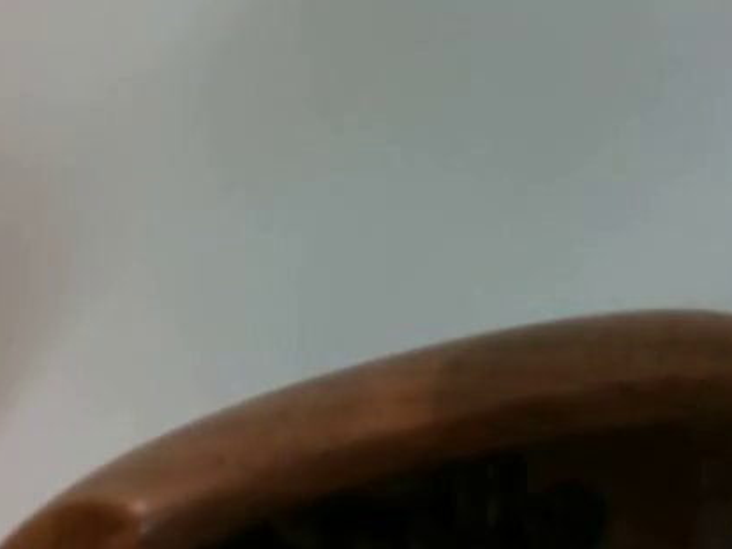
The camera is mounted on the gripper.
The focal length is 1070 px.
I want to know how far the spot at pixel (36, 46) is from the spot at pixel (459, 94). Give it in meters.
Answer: 0.122 meters.
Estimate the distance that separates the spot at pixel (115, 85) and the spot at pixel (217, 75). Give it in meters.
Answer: 0.029 meters.
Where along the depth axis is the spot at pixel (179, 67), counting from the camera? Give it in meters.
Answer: 0.319 meters.
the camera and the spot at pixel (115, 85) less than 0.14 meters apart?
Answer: No.
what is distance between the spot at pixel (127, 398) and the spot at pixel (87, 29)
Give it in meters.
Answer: 0.106 meters.
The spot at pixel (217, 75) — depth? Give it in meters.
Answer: 0.320 meters.
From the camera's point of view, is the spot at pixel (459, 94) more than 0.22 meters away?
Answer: Yes.
